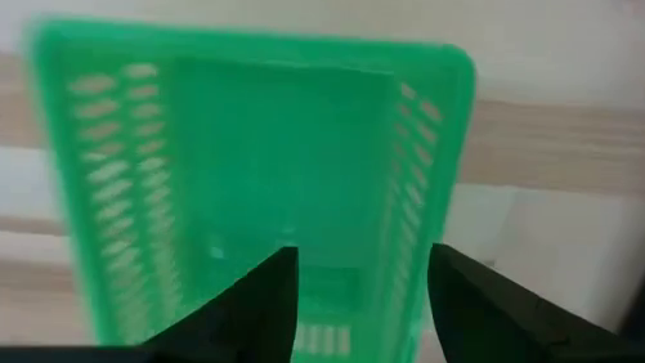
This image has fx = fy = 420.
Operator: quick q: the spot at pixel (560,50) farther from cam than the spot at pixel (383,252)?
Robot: Nope
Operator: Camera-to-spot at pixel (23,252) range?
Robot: 0.220 m
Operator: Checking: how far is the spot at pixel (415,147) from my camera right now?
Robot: 0.174 m
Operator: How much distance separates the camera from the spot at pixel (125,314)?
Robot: 0.174 m
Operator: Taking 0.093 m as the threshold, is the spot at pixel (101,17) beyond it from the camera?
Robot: Yep
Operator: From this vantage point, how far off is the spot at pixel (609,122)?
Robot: 0.183 m
